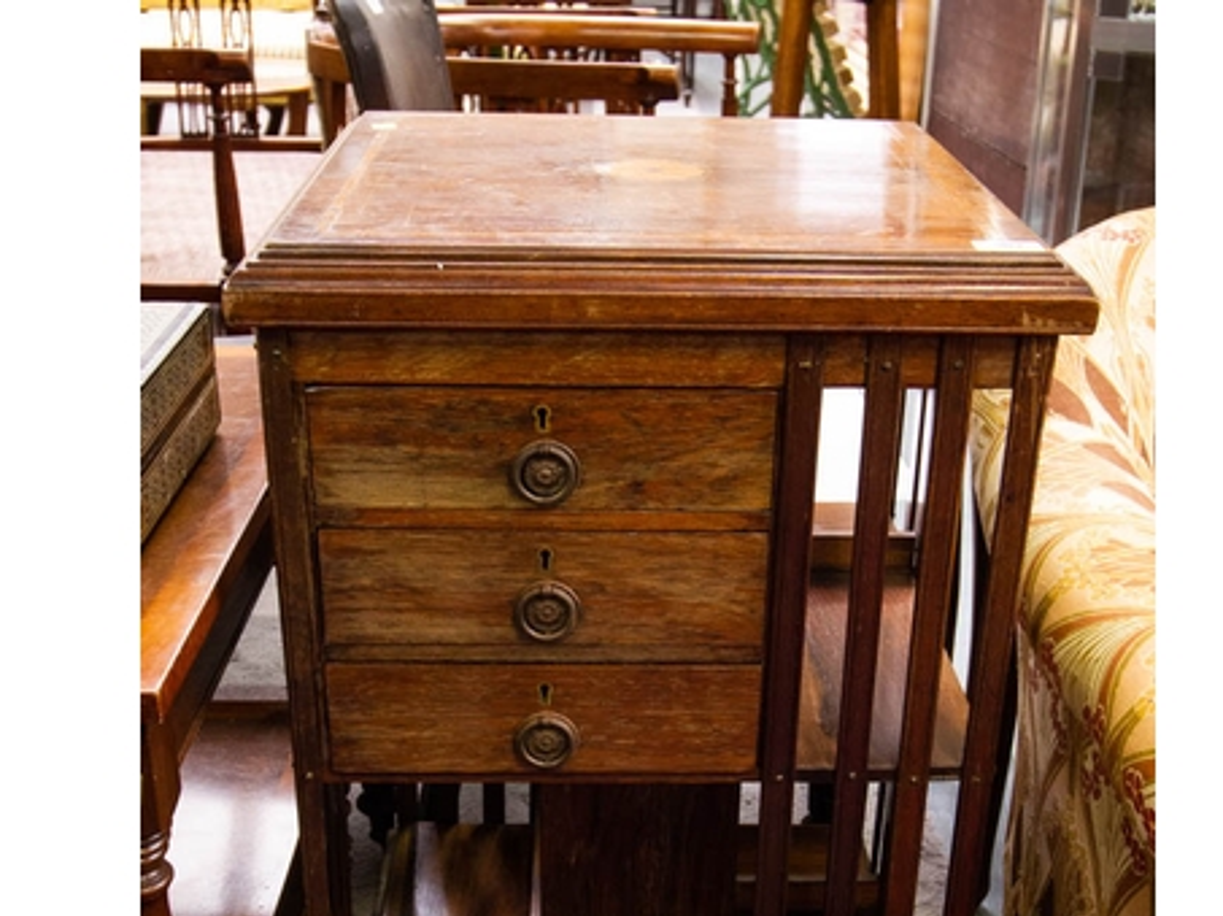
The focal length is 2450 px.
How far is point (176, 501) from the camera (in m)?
1.653
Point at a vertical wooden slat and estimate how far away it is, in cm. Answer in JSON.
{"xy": [309, 736], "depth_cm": 154.7}
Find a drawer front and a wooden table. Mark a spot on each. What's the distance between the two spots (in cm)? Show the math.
Drawer front: pixel (538, 447), depth ≈ 146.6 cm
Wooden table: pixel (641, 666), depth ≈ 154.0 cm
Offset across the image ≈ 14.4 cm
Depth offset = 154.0 - 146.6 = 7.4 cm
Straight-line distance = sqrt(offset across the image^2 + depth offset^2) = sqrt(14.4^2 + 7.4^2) = 16.2 cm
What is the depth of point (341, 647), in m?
1.526
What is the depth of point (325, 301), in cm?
141.4
